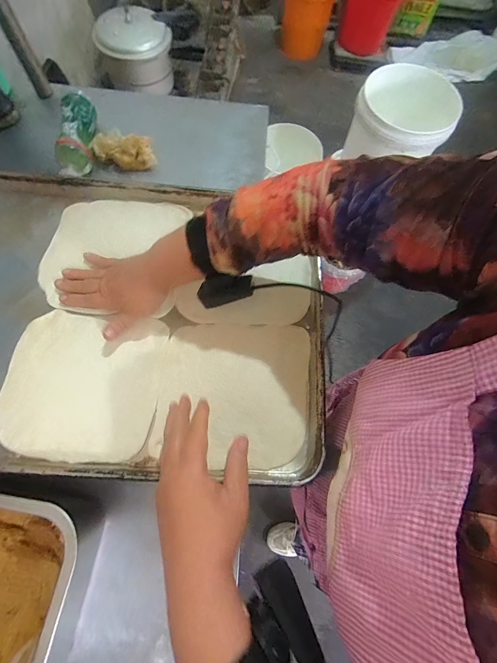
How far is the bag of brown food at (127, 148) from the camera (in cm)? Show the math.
Edge pixels: (90, 146), (156, 157)
True size ≈ 14.4 cm
Size in pixels = √((156 − 90)² + (157 − 146)²) = 67 px
Focal length ≈ 300 px
Depth = focal length × true size / size in pixels = 300 × 14.4 / 67 = 64.5 cm
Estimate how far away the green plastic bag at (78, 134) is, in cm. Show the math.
Edge pixels: (80, 91), (72, 176)
True size ≈ 17.7 cm
Size in pixels = √((80 − 72)² + (176 − 91)²) = 85 px
Depth = focal length × true size / size in pixels = 300 × 17.7 / 85 = 62.5 cm
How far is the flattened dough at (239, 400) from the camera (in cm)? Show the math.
Edge pixels: (158, 398), (307, 398)
True size ≈ 19.3 cm
Size in pixels = 307 − 158 = 149 px
Depth = focal length × true size / size in pixels = 300 × 19.3 / 149 = 38.9 cm
